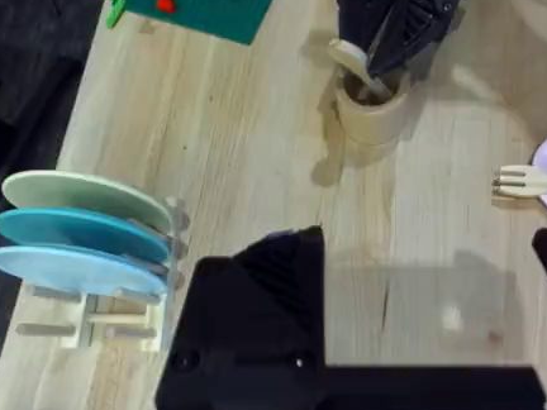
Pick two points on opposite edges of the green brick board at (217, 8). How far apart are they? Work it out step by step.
True size ≈ 14.7 cm
Edge pixels: (127, 8), (267, 8)
Size in pixels = 267 - 127 = 140 px
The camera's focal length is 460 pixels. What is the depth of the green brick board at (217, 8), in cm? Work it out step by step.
Depth = focal length * true size / size in pixels = 460 * 14.7 / 140 = 48.3 cm
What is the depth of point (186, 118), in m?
0.432
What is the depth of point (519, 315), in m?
0.351
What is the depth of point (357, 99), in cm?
38.7
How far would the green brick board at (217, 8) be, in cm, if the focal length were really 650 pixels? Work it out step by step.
Depth = focal length * true size / size in pixels = 650 * 14.7 / 140 = 68.2 cm
